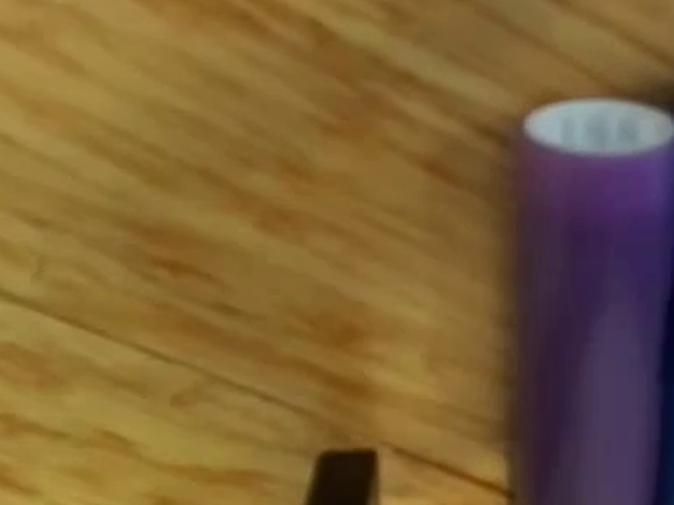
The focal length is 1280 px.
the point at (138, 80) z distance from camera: 142 mm.
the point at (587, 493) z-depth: 145 mm.
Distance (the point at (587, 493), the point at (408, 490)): 28 mm.
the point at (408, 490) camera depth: 165 mm.
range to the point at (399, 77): 141 mm.
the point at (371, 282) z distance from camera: 152 mm.
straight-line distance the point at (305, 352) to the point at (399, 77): 36 mm.
